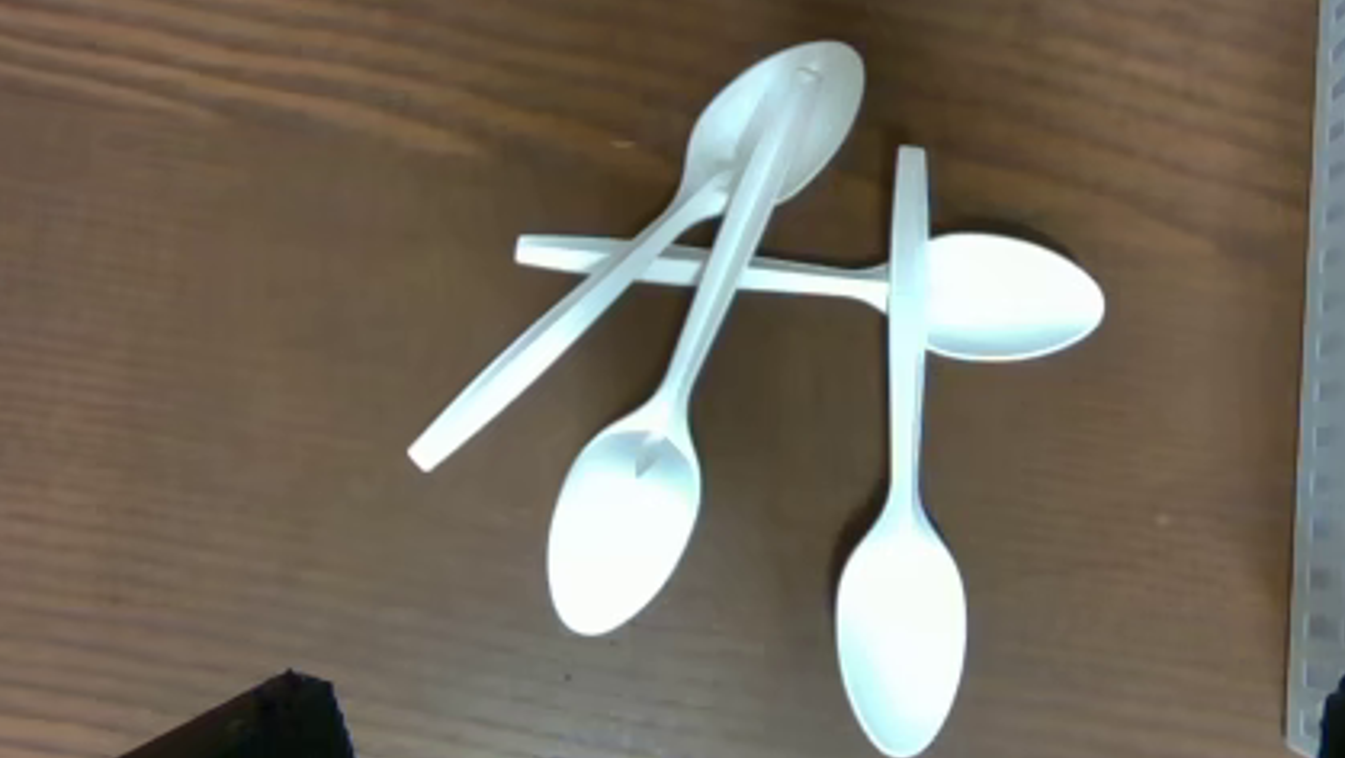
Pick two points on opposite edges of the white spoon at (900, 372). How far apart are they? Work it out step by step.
Actual span: about 16.9 cm
Edges: (900, 152), (900, 756)
Span in the image = 756 - 152 = 604 px
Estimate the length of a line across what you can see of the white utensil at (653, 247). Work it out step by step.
Actual span: about 16.9 cm
Edges: (433, 468), (853, 48)
Span in the image = sqrt((853 - 433)^2 + (468 - 48)^2) = 594 px
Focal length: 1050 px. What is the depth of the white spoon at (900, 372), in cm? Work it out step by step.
Distance from the camera = focal length * actual span / span in the image = 1050 * 16.9 / 604 = 29.4 cm
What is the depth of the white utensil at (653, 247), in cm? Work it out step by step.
Distance from the camera = focal length * actual span / span in the image = 1050 * 16.9 / 594 = 29.9 cm
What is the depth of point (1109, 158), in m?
0.324
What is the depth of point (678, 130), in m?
0.311
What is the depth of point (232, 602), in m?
0.278
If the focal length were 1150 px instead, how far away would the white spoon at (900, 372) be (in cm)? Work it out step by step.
Distance from the camera = focal length * actual span / span in the image = 1150 * 16.9 / 604 = 32.2 cm
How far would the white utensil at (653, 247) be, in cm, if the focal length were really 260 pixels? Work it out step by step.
Distance from the camera = focal length * actual span / span in the image = 260 * 16.9 / 594 = 7.4 cm
